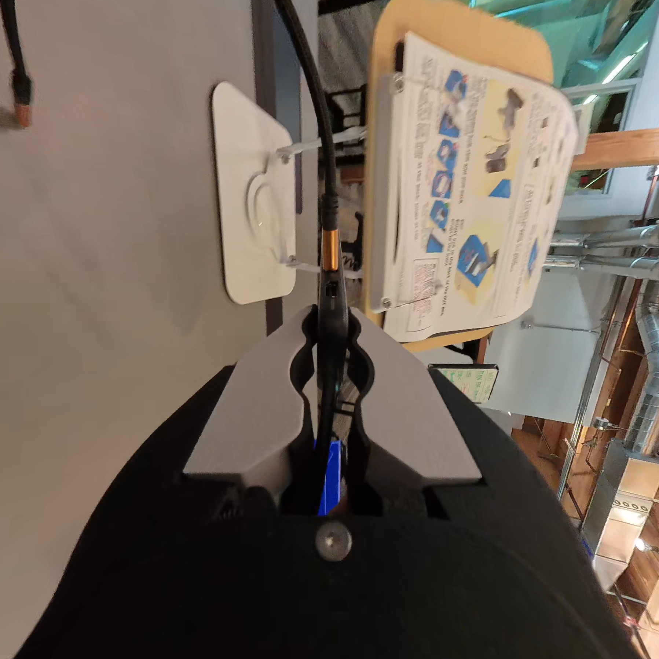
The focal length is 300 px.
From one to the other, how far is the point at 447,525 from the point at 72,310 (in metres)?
0.25

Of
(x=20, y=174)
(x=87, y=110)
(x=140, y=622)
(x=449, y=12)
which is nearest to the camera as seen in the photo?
(x=140, y=622)

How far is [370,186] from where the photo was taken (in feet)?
0.96

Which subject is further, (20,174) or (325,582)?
(20,174)

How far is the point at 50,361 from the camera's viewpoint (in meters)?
0.19

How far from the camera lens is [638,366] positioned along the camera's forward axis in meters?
3.16

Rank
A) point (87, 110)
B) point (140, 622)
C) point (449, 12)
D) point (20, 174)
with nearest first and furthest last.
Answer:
point (140, 622) → point (20, 174) → point (87, 110) → point (449, 12)

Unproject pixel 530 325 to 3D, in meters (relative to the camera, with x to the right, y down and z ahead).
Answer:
(2.719, -0.052, 3.972)

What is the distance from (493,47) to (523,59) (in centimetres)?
4.5

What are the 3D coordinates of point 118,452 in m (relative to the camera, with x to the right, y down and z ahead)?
(-0.172, 0.101, 0.239)

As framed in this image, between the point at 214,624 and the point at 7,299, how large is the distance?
0.729ft

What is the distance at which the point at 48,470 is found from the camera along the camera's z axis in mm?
196

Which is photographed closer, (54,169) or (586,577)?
(586,577)

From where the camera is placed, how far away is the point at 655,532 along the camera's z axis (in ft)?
10.28

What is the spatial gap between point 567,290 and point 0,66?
4896 mm

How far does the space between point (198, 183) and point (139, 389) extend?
0.658 ft

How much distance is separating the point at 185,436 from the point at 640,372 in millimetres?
4548

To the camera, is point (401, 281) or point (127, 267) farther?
point (401, 281)

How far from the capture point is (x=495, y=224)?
0.37 meters

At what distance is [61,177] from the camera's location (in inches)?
7.54

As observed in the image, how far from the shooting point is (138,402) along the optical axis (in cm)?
25.2

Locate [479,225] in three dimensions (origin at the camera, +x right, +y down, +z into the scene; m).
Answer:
(0.182, -0.125, 0.359)

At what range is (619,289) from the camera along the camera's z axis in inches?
132.97
